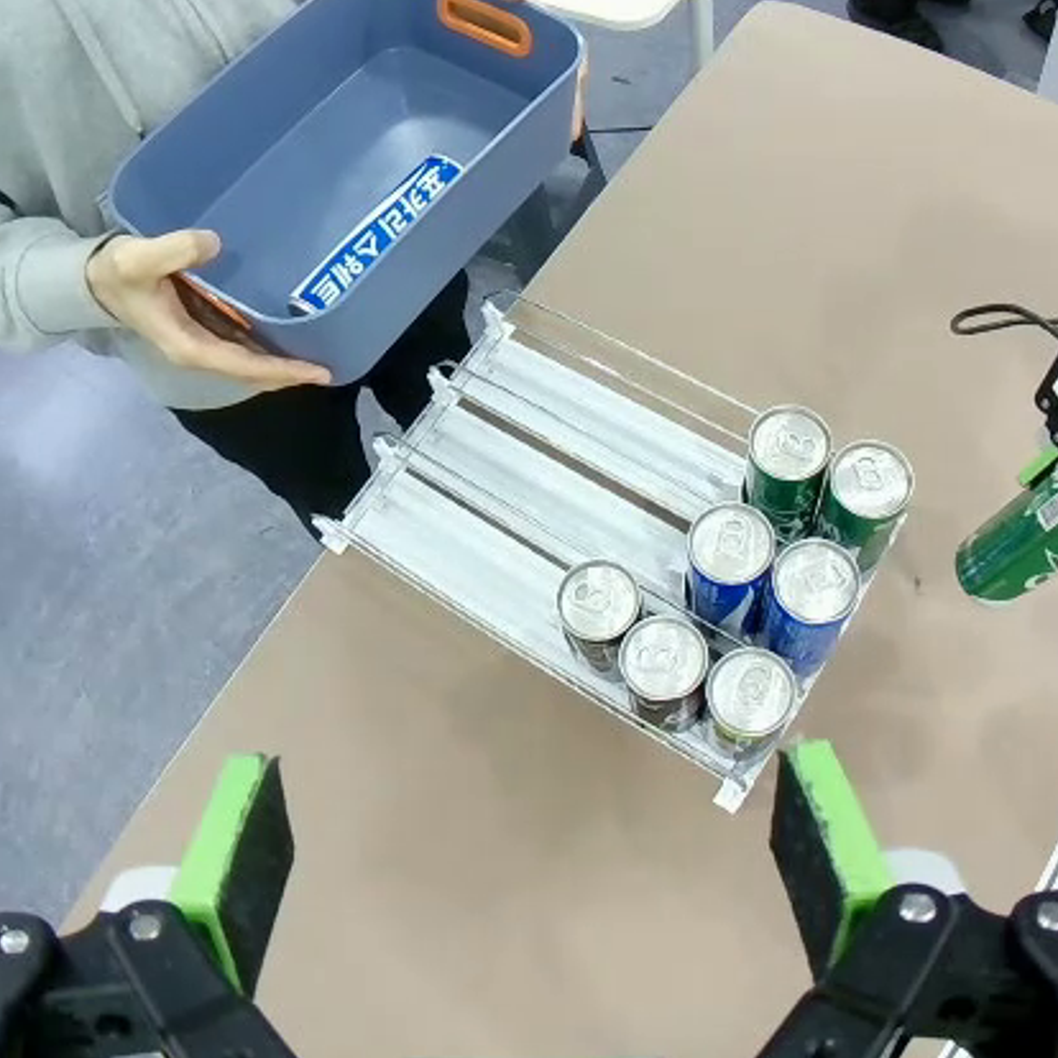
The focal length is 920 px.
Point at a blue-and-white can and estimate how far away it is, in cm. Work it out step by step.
Position in the image: (729, 537)
Opposite edges: (688, 558), (765, 576)
Size in the image = √((765 - 688)² + (576 - 558)²) = 79 px
Physical size ≈ 4.6 cm
Distance from the camera = focal length × physical size / size in the image = 920 × 4.6 / 79 = 53.6 cm
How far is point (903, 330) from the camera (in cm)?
72.3
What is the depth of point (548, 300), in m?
0.792
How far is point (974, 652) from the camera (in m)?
0.607
